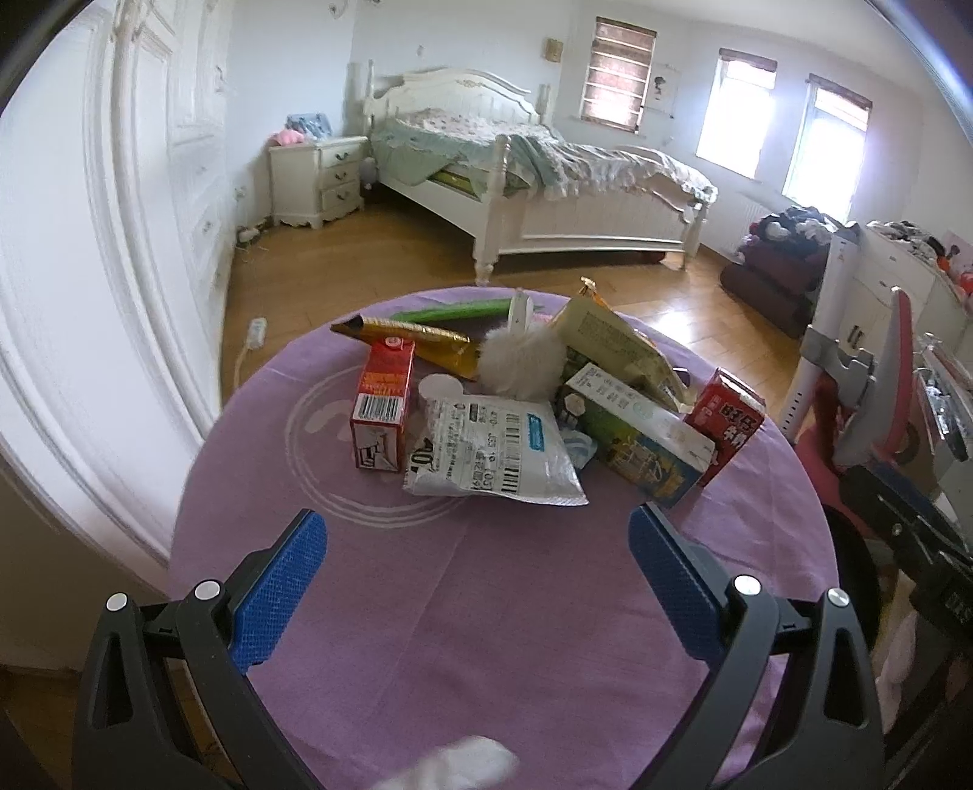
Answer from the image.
Farther one, the purple cloth or the red milk carton at column 380, row 409? the red milk carton
Let's figure out how wide the red milk carton at column 380, row 409 is. (Unit: m) 0.032 m
What is the Euclidean distance between the red milk carton at column 380, row 409 and the purple cloth at column 444, row 621 (m)? 0.124 m
